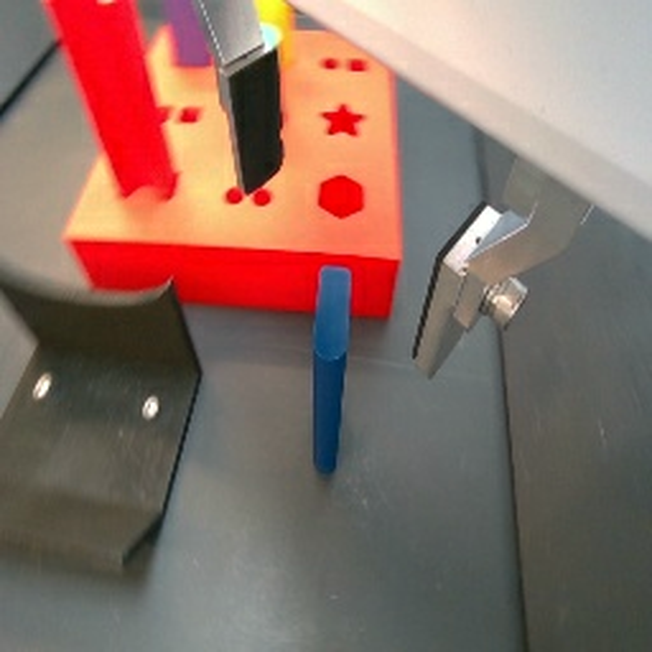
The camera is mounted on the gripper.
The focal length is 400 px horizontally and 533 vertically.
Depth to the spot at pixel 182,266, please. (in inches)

About 11.0 in from the camera.

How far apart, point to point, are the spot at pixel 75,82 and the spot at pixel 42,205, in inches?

approx 6.1 in

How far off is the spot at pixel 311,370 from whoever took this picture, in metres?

About 0.281 m from the camera.

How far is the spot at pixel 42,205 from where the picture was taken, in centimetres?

I'd say 35.4 cm.

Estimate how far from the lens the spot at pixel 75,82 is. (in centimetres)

Its depth is about 44.3 cm.

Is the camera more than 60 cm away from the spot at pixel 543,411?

no

